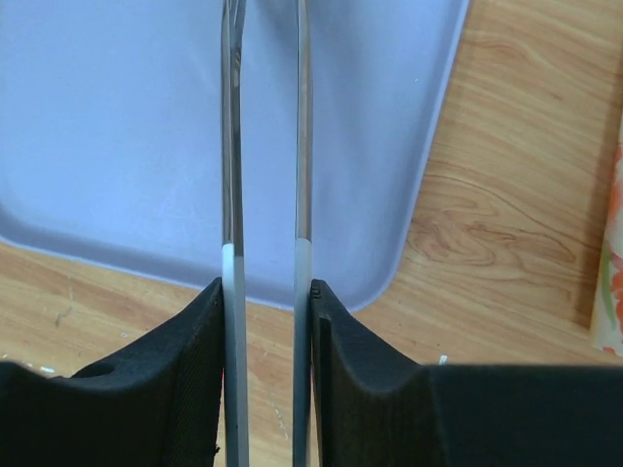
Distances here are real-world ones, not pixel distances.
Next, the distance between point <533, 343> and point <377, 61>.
16.0 centimeters
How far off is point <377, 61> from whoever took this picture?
19.9 centimeters
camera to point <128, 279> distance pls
22.9 centimeters
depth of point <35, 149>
21.4 centimeters
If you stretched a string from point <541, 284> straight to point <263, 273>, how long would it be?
13.8 centimeters
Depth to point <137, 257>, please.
22.3 centimeters
